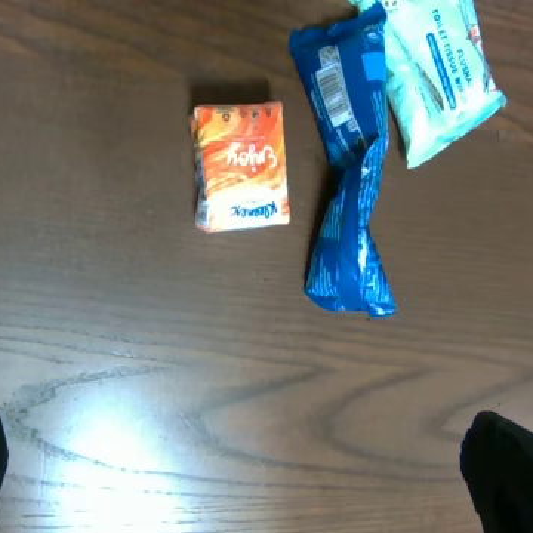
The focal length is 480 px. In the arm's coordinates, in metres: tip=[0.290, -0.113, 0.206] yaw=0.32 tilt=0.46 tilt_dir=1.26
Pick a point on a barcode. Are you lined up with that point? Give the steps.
Barcode: pixel (332, 82)
Spot straight below the gripper: (133, 289)
Error right in the picture ≈ 0.117 m
Error up in the picture ≈ 0.128 m
Picture right, in the arm's axes = (cos(yaw), sin(yaw)) = (cos(0.32), sin(0.32)) = (0.949, 0.315)
Picture up, in the arm's axes = (-sin(yaw), cos(yaw)) = (-0.315, 0.949)
Move = error right * picture right + error up * picture up = 0.117 * (0.949, 0.315) + 0.128 * (-0.315, 0.949) = (0.071, 0.158) m
Goal = tip + move = (0.290, -0.113) + (0.071, 0.158) = (0.361, 0.045) m
Length of the move = sqrt(0.071^2 + 0.158^2) = 0.173 m
Lined up (within 0.02 m)? 0.173 >= 0.02, so no
